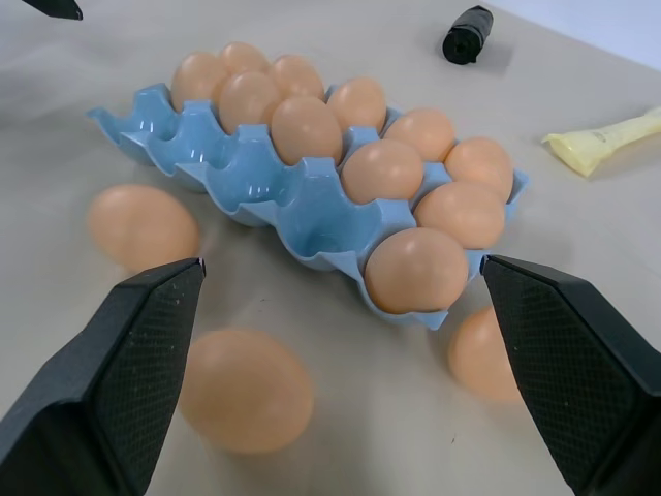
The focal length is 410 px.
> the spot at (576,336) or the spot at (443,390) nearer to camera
the spot at (576,336)
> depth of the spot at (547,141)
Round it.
approximately 0.29 m
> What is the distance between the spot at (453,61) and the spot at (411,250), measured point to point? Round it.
approximately 0.29 m
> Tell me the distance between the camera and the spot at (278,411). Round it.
approximately 0.12 m
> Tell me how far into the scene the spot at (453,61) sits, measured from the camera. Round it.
approximately 0.37 m
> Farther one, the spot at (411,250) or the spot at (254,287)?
the spot at (254,287)
